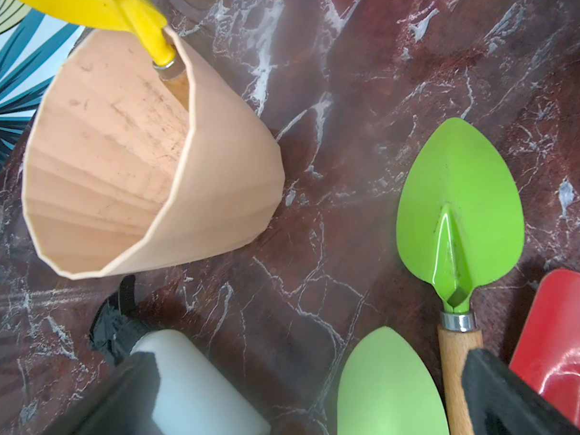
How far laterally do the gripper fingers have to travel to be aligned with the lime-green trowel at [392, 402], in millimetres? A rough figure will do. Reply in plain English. It's 52 millimeters right.
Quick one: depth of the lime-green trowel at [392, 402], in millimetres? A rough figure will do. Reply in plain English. Depth: 199 millimeters.
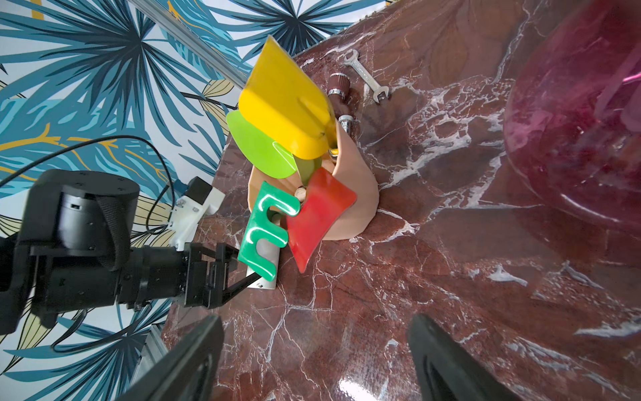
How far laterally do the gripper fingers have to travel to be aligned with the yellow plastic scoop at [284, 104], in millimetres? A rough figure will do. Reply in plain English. It's 25 millimeters left.
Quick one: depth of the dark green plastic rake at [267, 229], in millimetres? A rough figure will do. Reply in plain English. Depth: 196 millimeters.
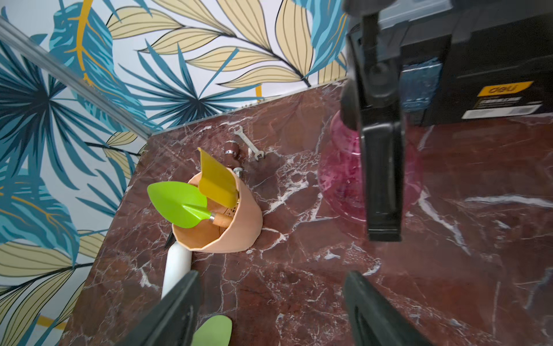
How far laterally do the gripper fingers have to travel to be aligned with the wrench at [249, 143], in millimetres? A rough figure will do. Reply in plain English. It's 65 millimeters left.
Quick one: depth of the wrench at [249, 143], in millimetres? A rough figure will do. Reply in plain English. Depth: 521 millimeters.
